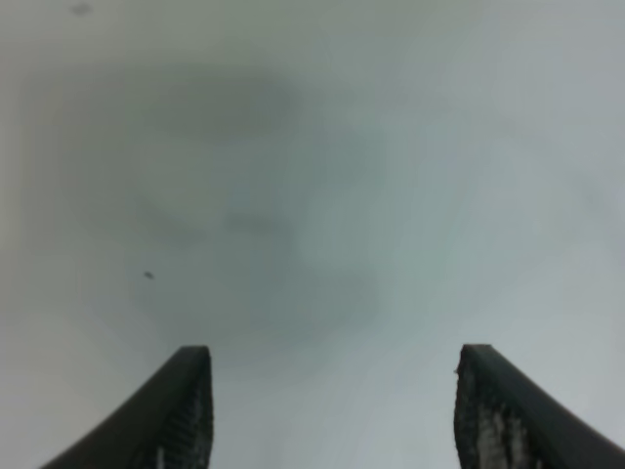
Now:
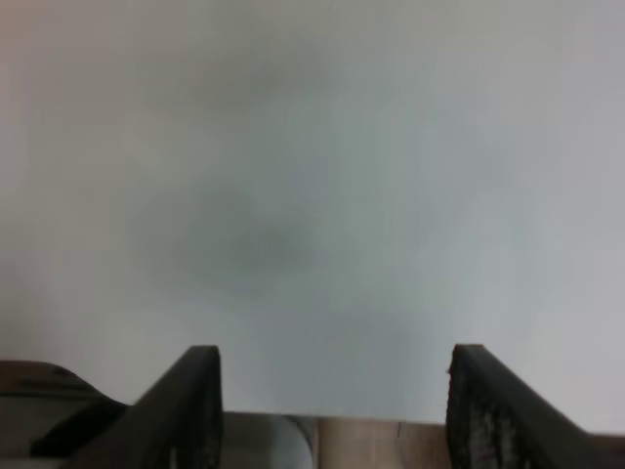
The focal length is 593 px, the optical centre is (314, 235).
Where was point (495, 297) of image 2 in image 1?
out of view
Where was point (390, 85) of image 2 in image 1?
[326, 412]
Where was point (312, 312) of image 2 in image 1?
out of view
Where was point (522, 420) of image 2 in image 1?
on the gripper
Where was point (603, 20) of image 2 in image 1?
[604, 332]
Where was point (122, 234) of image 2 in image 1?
out of view
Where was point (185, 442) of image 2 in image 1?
on the gripper
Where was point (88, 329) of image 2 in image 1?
out of view
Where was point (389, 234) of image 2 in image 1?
out of view
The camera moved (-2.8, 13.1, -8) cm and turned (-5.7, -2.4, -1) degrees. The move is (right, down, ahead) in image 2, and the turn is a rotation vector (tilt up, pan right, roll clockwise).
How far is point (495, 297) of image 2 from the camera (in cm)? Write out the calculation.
In image 1: out of view, so can't triangulate
Depth by eye ≈ 33.5 cm
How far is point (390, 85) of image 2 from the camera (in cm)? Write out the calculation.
In image 1: (326, 412)
Lens distortion: small
Corrected for the turn = (326, 412) rotated by (5.7, 2.4, 1) degrees = (348, 350)
Disparity in y = 350 − 85 = 265 px
Pixels from centre = 350 − 235 = 115 px
Depth = (focal length × move down − pixels from centre × move ahead) / disparity = (593 × 13.1 − 115 × (-8)) / 265 = (7768.3 − (-920)) / 265 = 8688.3 / 265 = 32.8 cm
